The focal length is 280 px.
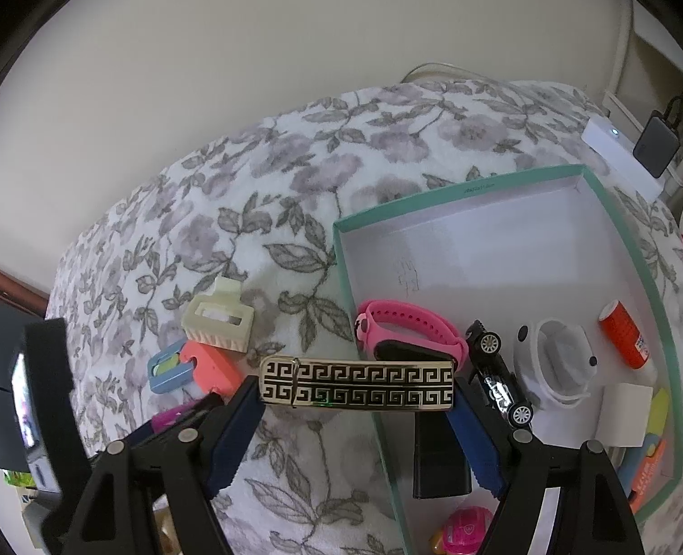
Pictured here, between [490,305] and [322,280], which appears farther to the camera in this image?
[322,280]

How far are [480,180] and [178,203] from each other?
35.6 cm

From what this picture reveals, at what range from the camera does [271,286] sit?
224 mm

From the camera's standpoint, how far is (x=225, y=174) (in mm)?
310

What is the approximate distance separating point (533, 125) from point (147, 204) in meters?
0.545

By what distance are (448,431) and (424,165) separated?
0.214 m

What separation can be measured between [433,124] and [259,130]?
0.225 m

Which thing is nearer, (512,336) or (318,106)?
(512,336)

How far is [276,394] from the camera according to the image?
10.1cm

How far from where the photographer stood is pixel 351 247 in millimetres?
208

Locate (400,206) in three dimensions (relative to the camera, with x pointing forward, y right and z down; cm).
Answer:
(19.1, 4.1, -5.1)

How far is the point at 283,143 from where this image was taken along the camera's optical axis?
29.9cm

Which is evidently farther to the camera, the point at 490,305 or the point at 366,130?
the point at 366,130

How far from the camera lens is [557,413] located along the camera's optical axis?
12.4 centimetres

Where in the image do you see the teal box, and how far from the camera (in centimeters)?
(439, 195), 18.6 centimeters

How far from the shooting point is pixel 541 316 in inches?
6.03

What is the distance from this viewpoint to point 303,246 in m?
0.231

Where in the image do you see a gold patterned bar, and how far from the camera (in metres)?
(356, 389), 0.101 metres

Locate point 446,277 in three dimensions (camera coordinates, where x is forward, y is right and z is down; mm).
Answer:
(184, 73, -1)

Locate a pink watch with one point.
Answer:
(411, 333)
